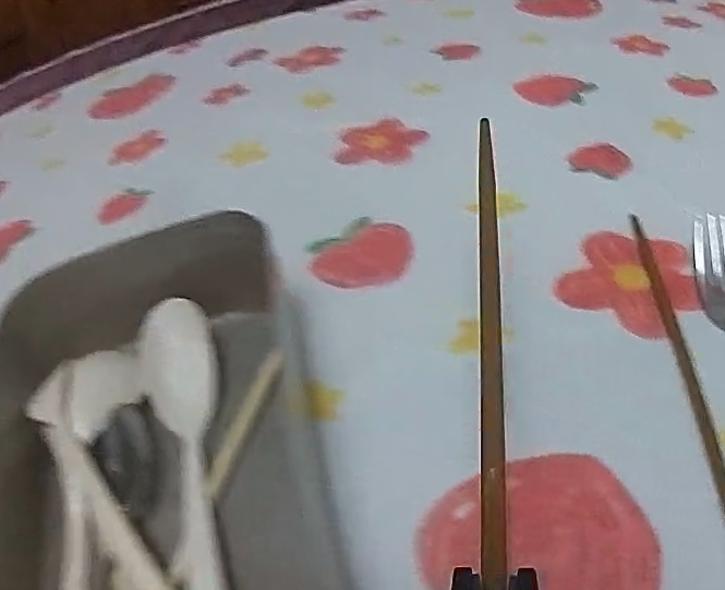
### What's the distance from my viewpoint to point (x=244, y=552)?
I'd estimate 21.5 cm.

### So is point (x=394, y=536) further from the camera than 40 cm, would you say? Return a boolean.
false

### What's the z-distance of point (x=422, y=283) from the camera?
29.9 cm, roughly.

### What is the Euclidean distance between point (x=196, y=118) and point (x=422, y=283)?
Roughly 27.1 cm in a straight line.

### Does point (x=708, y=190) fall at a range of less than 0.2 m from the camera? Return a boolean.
false

